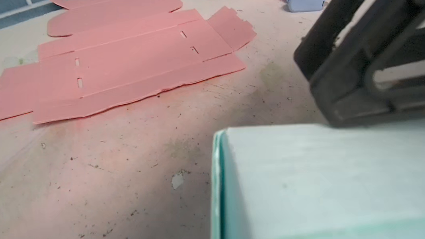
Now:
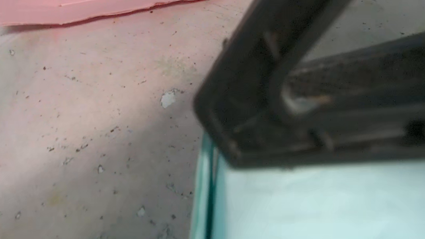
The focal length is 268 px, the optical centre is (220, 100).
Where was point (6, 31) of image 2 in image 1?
[37, 125]
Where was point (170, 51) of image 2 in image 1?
[176, 134]
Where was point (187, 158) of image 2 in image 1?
[196, 236]
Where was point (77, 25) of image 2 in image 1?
[96, 114]
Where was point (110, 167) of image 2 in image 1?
out of view
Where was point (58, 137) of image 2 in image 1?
[87, 224]
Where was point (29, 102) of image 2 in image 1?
[60, 192]
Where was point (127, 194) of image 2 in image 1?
out of view
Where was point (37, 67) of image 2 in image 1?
[65, 158]
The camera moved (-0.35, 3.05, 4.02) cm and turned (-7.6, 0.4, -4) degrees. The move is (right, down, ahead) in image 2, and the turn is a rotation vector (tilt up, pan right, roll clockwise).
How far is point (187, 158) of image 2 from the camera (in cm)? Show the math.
Match in image 1: (196, 236)
Lens distortion: small, but non-square pixels can throw off triangulation
Depth ≈ 16.3 cm
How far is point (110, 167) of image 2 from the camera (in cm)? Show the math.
Match in image 1: out of view, so can't triangulate
Depth ≈ 15.8 cm
